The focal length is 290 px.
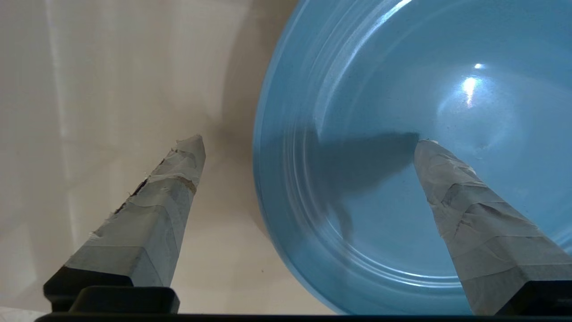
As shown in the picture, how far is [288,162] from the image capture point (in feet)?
0.416

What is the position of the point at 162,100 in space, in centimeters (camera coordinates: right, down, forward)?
(-5.3, -2.6, 12.4)

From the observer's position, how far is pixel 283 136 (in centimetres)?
12.2

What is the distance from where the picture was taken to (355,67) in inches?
4.50

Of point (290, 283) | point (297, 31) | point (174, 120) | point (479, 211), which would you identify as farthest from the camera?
point (290, 283)

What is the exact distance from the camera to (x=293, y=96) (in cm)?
11.6

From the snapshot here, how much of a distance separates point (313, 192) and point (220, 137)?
0.160ft

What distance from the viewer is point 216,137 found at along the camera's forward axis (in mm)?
131

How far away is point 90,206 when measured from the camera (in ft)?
0.482

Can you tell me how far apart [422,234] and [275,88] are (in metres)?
0.109

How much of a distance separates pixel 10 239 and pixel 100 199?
6.2cm

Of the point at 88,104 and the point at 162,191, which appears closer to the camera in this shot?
the point at 162,191

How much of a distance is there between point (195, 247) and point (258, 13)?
0.119 meters

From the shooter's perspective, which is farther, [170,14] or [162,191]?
[170,14]

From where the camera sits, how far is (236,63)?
0.382ft

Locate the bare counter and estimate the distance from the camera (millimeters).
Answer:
(111, 89), 122 millimeters

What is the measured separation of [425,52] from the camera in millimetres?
114

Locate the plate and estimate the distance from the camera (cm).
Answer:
[424,80], 11.9 cm

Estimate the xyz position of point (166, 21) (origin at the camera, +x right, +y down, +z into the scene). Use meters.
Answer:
(-0.046, -0.053, 0.110)
